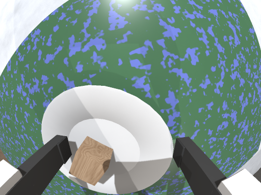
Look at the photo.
the point at (236, 160) distance to camera	5 inches
the block @ (90, 161) distance to camera	3 inches
the plate @ (115, 130) distance to camera	4 inches
the point at (190, 76) distance to camera	4 inches
the point at (51, 83) distance to camera	4 inches
the point at (233, 96) distance to camera	4 inches
camera range to the point at (19, 120)	4 inches
